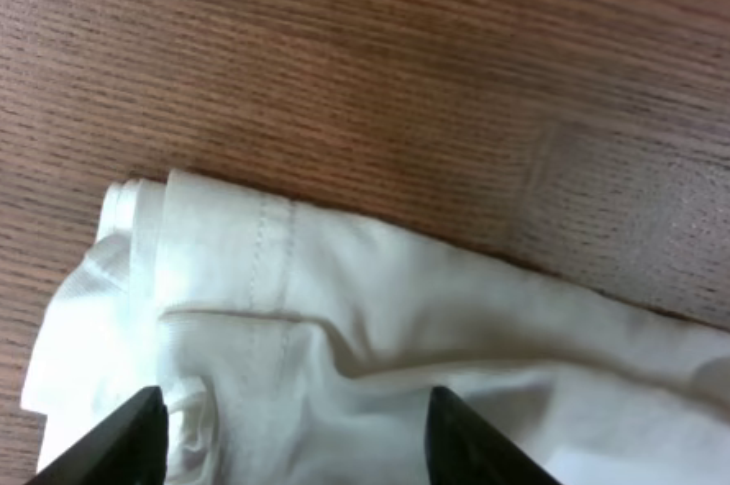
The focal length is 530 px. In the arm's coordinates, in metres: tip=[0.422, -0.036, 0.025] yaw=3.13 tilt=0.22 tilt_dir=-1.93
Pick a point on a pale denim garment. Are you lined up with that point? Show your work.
Pale denim garment: at (258, 300)
Spot straight below the gripper: (289, 352)
Gap right in the picture ≈ -0.007 m
Gap up in the picture ≈ 0.011 m
Picture right, in the arm's axes = (cos(yaw), sin(yaw)) = (cos(3.13), sin(3.13)) = (-1.000, 0.012)
Picture up, in the arm's axes = (-sin(yaw), cos(yaw)) = (-0.012, -1.000)
Move = gap right × picture right + gap up × picture up = -0.007 × (-1.000, 0.012) + 0.011 × (-0.012, -1.000) = (0.007, -0.011) m
Goal = tip + move = (0.422, -0.036) + (0.007, -0.011) = (0.429, -0.047) m
Distance to move = √(0.007² + (-0.011)²) = 0.013 m
Lined up (within 0.02 m)? 0.013 < 0.02, so yes
